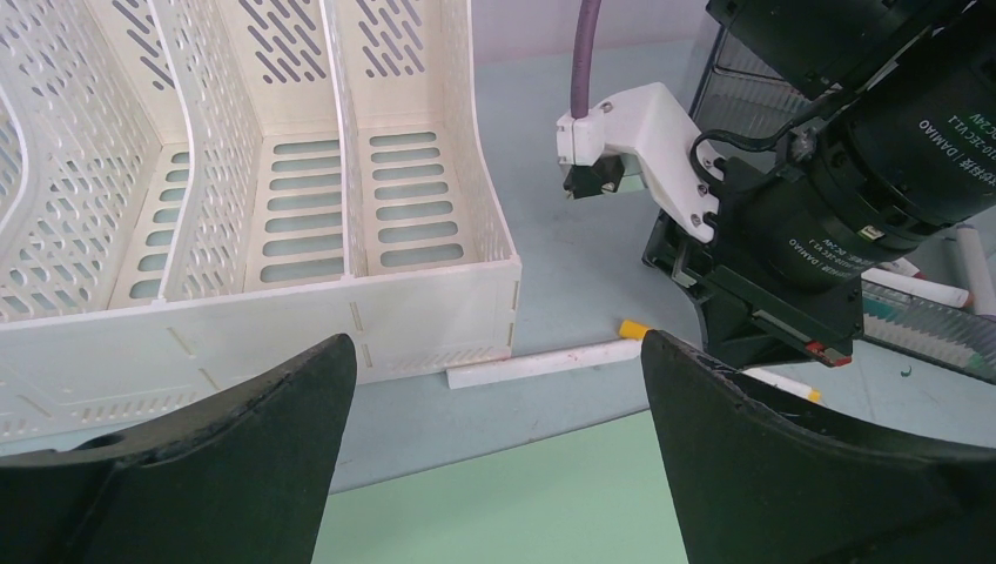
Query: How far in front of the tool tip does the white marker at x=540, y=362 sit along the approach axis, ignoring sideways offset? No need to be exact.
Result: Around 8 centimeters
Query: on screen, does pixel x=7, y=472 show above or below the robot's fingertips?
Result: Below
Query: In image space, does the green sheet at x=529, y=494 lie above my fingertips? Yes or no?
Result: No
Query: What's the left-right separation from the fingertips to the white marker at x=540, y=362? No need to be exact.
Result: Right 3 centimeters
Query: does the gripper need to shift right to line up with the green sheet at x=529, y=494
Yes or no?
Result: Yes
